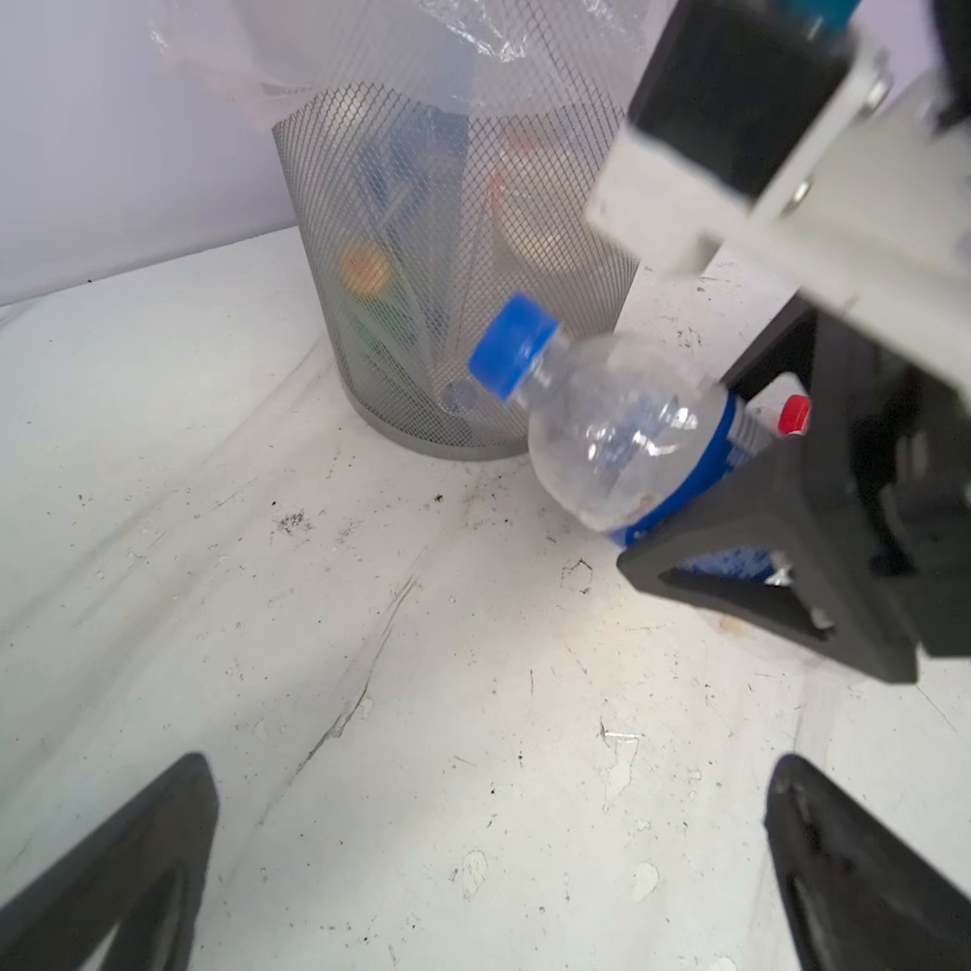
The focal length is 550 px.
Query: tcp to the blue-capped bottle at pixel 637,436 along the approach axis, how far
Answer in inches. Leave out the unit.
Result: 3.5
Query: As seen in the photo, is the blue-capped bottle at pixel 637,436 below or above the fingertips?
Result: above
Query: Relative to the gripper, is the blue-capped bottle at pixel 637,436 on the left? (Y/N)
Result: N
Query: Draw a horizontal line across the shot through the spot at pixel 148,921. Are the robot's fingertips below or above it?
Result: above
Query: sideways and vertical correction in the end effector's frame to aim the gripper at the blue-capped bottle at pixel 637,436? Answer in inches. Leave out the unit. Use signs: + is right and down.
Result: [1.7, -1.0]
